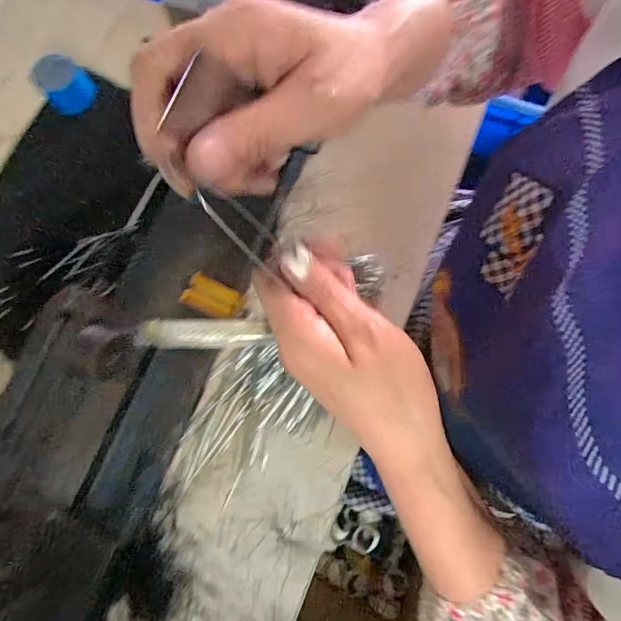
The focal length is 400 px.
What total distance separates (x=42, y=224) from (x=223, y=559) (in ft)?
1.256

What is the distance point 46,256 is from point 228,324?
0.261m

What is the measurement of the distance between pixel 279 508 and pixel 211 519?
0.064 m

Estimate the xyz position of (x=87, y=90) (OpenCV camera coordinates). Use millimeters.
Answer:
(-245, -241, 443)

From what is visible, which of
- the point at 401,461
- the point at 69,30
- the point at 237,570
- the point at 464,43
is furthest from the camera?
the point at 69,30

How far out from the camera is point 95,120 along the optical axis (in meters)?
0.459

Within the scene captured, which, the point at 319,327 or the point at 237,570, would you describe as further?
the point at 237,570

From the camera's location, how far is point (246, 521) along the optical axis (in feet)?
1.227

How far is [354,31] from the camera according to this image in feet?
0.613

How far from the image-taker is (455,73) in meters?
0.258

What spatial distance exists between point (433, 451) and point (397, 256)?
0.258 m

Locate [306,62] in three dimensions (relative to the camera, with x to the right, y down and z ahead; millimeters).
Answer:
(-2, -96, 157)

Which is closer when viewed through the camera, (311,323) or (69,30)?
(311,323)

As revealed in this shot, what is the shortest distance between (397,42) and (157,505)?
40.6 cm

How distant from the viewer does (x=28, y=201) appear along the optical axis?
426 millimetres

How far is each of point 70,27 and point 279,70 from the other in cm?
51.6

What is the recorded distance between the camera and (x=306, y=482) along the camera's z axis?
37.4 centimetres

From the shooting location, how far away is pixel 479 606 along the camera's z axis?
203mm

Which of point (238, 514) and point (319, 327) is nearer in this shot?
point (319, 327)

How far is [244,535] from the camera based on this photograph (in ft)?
1.217

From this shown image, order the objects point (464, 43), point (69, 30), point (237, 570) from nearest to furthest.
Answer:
point (464, 43) → point (237, 570) → point (69, 30)

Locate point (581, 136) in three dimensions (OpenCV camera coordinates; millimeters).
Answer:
(136, -88, 204)

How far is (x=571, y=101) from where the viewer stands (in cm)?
21.3
